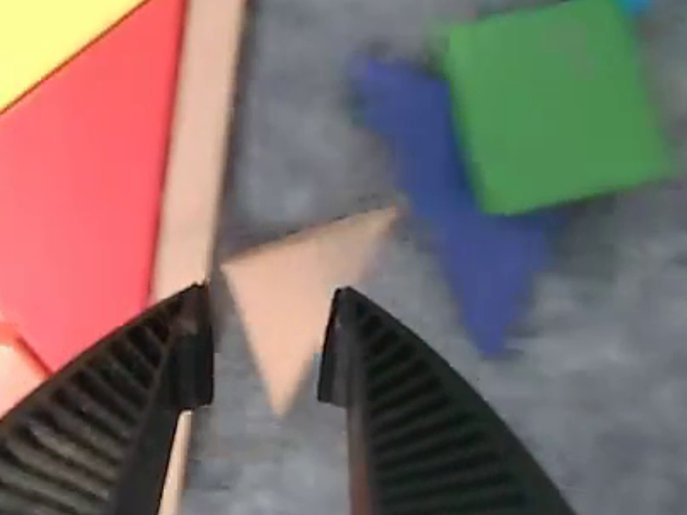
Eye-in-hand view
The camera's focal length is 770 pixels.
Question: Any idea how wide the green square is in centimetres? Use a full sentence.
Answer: The real-world width of the green square is close to 3.3 cm.

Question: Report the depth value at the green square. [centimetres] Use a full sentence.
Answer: The green square has a depth from the camera of 13.7 cm.

